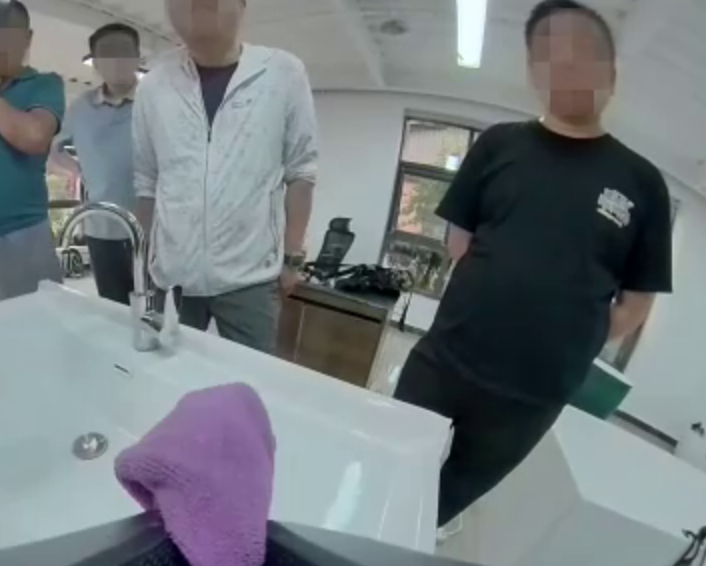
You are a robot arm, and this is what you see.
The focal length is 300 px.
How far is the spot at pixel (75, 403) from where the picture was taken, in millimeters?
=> About 375 millimeters.
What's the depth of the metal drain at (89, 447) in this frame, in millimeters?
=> Maybe 308 millimeters.
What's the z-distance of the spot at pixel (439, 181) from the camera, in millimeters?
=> Roughly 3734 millimeters from the viewpoint.
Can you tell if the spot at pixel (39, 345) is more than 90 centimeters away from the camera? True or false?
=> False.
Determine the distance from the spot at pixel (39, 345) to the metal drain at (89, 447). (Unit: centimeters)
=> ~30.2 centimeters
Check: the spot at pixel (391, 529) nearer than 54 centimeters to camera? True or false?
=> True.
